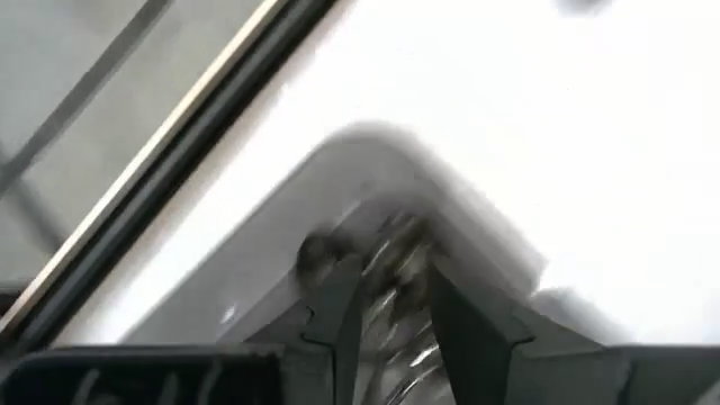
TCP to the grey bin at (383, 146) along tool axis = 12 cm
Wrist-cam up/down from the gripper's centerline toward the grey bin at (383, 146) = up
